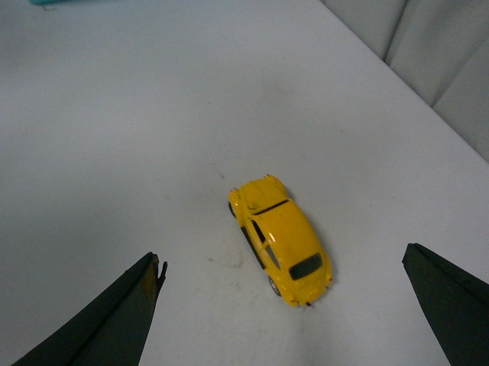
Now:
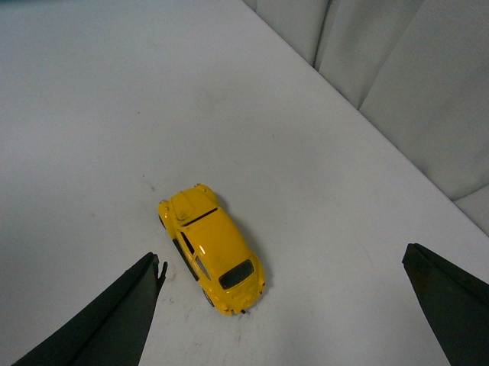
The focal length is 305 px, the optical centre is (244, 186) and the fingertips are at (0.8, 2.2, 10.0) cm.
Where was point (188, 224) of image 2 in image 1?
[259, 213]
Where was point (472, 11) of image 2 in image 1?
out of view
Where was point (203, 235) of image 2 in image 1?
[274, 225]
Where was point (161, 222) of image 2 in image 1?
[230, 209]
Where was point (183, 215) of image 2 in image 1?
[254, 204]
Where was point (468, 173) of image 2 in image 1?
out of view
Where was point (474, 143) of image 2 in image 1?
out of view
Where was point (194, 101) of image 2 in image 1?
[262, 94]
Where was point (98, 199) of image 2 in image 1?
[172, 183]
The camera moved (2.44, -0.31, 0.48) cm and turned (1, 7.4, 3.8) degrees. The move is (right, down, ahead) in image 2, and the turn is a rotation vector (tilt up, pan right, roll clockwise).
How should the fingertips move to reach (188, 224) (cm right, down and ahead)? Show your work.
In image 1: (259, 213)
Lens distortion: small
Corrected for the turn = (259, 213) rotated by (-1, -7.4, -3.8) degrees = (222, 219)
Disparity in x = 222 - 188 = 34 px
Pixels from centre = 222 - 244 = -22 px
Depth = (focal length * move right - pixels from centre * move ahead) / disparity = (305 * 2.44 - (-22) * 0.48) / 34 = (744.2 - (-10.56)) / 34 = 754.76 / 34 = 22.2 cm
Right of the camera = (x - centre x) * depth / focal length = (188 - 244) * 22.2 / 305 = -4.1 cm
Down from the camera = (y - centre y) * depth / focal length = (224 - 186) * 22.2 / 305 = 2.8 cm
Offset = (right, down, depth) - fingertips = (-4.1, 2.8, 22.2) - (0.8, 2.2, 10.0) = (-4.9, 0.6, 12.2) cm
If I closed now, would that point be between the fingertips? no
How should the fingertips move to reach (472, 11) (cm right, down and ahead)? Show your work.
In image 1: out of view, so can't triangulate
Estimated depth ≈ 20.9 cm
Right of the camera = (x - centre x) * depth / focal length = (472 - 244) * 20.9 / 305 = 15.6 cm
Down from the camera = (y - centre y) * depth / focal length = (11 - 186) * 20.9 / 305 = -12.0 cm
Offset = (right, down, depth) - fingertips = (15.6, -12.0, 20.9) - (0.8, 2.2, 10.0) = (14.8, -14.2, 10.9) cm
If I closed now, would that point be between the fingertips? no
